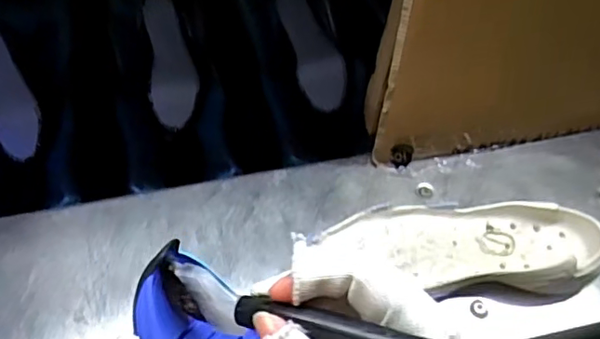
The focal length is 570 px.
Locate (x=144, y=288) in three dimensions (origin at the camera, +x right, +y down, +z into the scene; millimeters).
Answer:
(-79, 60, 282)

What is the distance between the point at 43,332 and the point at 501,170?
1.660ft

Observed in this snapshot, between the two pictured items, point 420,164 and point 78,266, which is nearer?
point 78,266

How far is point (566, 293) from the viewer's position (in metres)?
0.565

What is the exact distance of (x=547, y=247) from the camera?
574 mm

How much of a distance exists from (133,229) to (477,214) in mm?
347

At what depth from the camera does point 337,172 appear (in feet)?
2.103

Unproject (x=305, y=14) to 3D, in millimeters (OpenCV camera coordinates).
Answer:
(7, -207, 776)

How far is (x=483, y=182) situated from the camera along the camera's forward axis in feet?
2.108

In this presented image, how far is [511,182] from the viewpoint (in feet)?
2.119

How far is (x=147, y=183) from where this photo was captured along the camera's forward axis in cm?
66.9

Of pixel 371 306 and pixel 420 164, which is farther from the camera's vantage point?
pixel 420 164

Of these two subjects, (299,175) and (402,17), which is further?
(299,175)

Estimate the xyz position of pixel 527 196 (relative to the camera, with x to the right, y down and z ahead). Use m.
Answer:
(0.245, 0.029, 0.635)

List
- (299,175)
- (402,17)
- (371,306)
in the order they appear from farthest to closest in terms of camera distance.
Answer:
(299,175) → (402,17) → (371,306)

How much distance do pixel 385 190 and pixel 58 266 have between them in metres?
0.350

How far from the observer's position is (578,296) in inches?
22.46

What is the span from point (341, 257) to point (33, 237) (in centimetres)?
31.0

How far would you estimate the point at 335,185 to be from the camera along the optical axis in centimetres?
63.0

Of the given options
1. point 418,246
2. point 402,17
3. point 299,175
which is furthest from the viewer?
point 299,175

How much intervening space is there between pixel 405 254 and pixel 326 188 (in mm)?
118

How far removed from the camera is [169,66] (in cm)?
73.6
